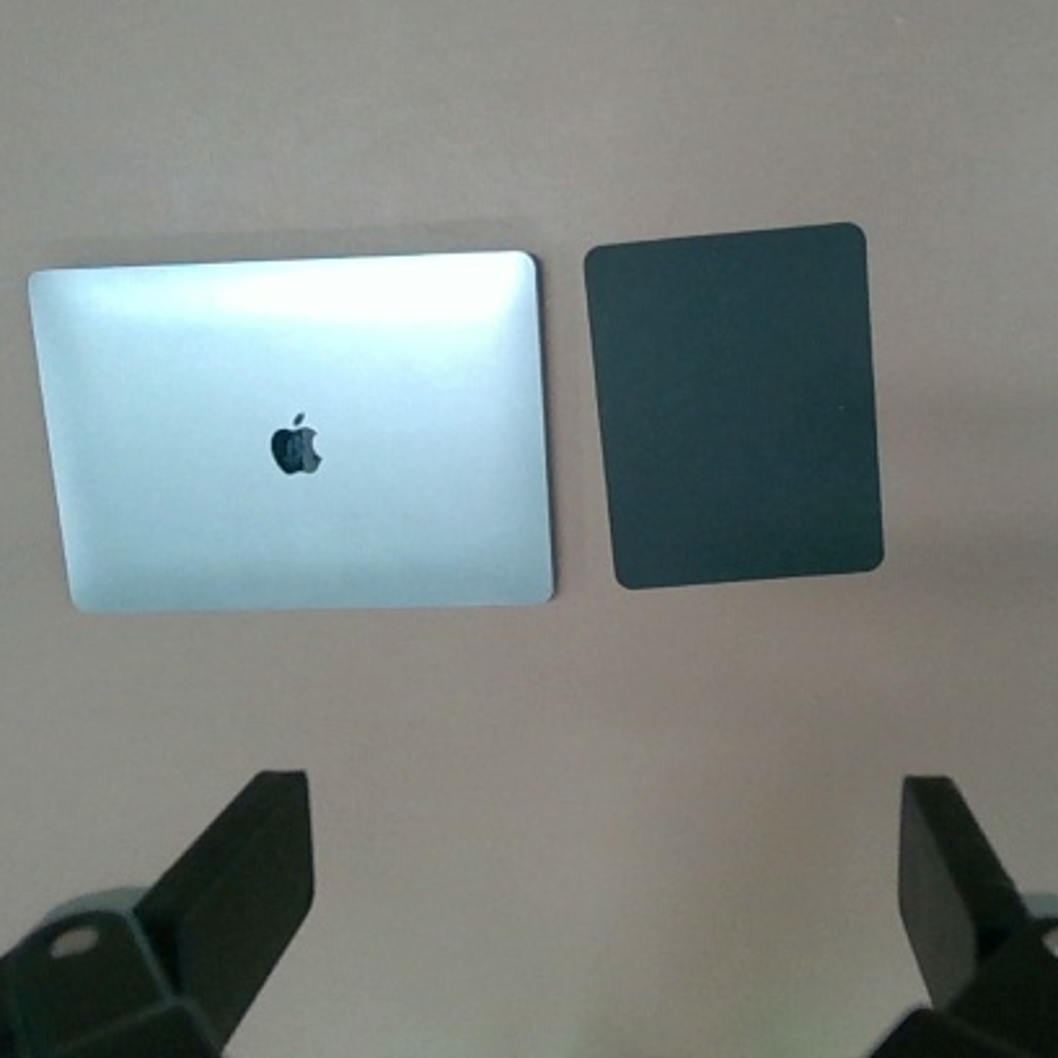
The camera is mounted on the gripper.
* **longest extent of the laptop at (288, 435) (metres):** 0.30
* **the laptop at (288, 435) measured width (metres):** 0.21
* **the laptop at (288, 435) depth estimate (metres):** 0.60
